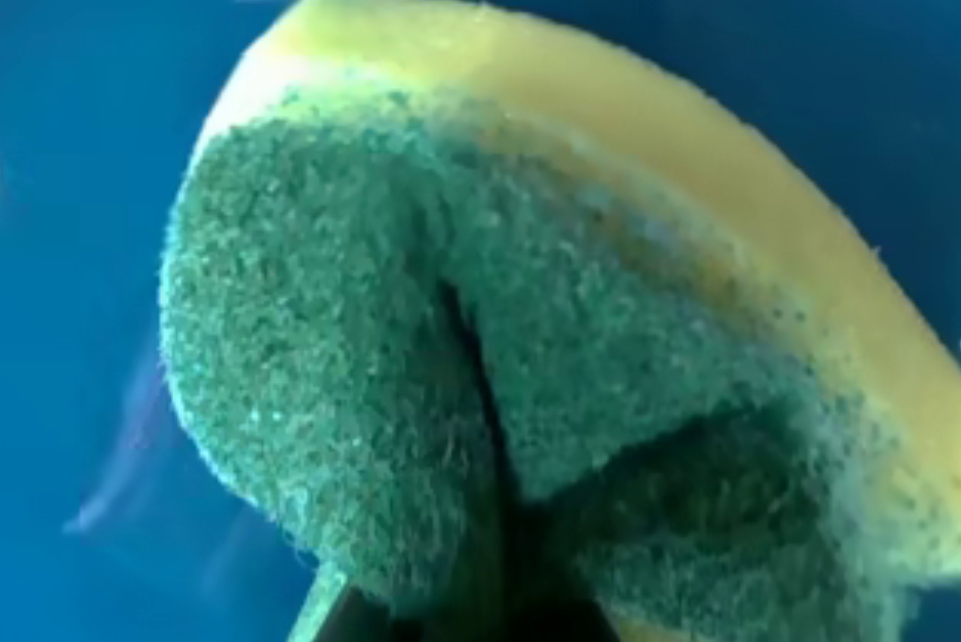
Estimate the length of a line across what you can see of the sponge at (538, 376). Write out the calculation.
Actual size ≈ 4.9 cm
Endpoints: (306, 546), (808, 181)
Apparent size = √((808 - 306)² + (546 - 181)²) = 621 px
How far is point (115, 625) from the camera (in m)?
0.139
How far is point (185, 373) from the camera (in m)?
0.078
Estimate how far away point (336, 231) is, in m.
0.071
